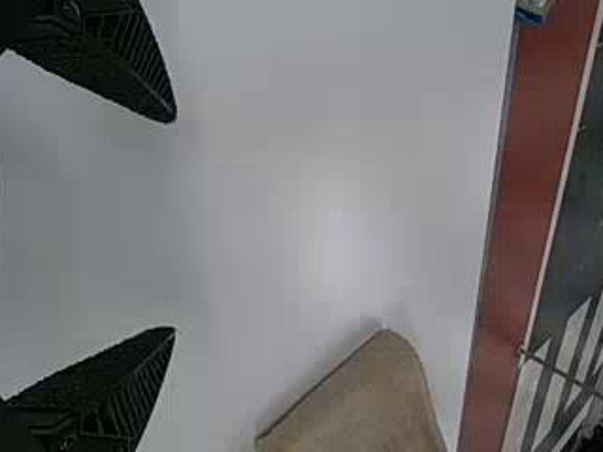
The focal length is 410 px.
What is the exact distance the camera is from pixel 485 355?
9.230ft

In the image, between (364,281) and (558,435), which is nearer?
(364,281)

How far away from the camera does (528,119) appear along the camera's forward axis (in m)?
2.092

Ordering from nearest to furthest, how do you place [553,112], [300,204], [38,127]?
1. [38,127]
2. [300,204]
3. [553,112]

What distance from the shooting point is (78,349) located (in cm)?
25.0

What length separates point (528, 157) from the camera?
223.9 cm

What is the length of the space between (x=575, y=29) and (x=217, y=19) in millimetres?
2602

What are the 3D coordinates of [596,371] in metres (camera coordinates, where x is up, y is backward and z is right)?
(-2.072, -5.379, 4.167)

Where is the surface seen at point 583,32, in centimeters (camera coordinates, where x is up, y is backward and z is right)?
(109.6, -215.2, 159.3)

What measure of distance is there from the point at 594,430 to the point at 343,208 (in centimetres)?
849.9

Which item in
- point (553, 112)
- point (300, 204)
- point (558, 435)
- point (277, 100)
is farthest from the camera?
point (558, 435)

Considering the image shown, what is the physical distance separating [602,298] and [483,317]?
293.9 cm

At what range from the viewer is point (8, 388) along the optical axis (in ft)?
0.772

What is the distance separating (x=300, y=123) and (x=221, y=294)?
0.134 meters

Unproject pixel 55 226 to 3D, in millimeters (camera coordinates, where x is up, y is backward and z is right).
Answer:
(0, -222, -127)

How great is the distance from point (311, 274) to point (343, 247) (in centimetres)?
3.7

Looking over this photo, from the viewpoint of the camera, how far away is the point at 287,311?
0.342 m

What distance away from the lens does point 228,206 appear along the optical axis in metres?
0.277

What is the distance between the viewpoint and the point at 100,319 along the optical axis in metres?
0.252

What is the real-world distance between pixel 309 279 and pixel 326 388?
0.392ft

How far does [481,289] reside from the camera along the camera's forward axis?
95.63 inches

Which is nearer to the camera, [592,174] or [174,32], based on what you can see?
[174,32]

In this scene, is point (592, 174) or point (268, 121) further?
point (592, 174)
